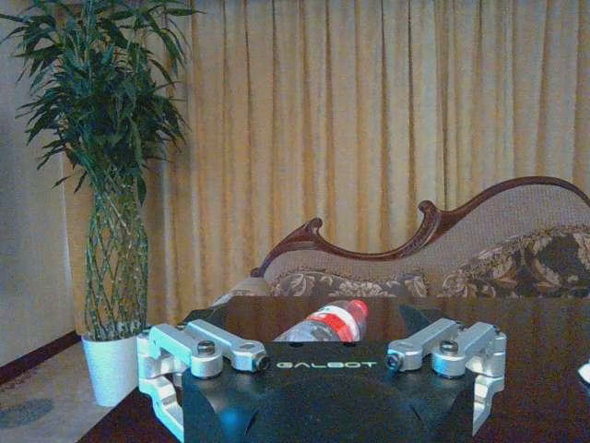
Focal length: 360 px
Query: How far from the camera would you say pixel 550,379 is? Answer in cm.
Result: 37.7 cm
Query: Am I right that pixel 285,50 is closer to the camera than the bottle at 324,323, or not? (yes/no)
Result: no
Query: Tell me the distance between the bottle at 324,323 and pixel 349,312. Answer in cm.
Result: 5.3 cm
Query: Judge whether pixel 293,289 lies more than 90 cm away from the camera. (yes/no)
Result: yes
Query: What's the z-distance of pixel 349,312 from the camera? Answer in cm.
Result: 43.4 cm
Query: depth from camera for pixel 74,321
Answer in cm.
Result: 262.7 cm
Query: does pixel 564,407 sit further than 25 cm away from the lens
(yes/no)
Result: yes
Query: How far does pixel 323,246 lie from the point of view of this shot? Answer in cm.
Result: 187.5 cm
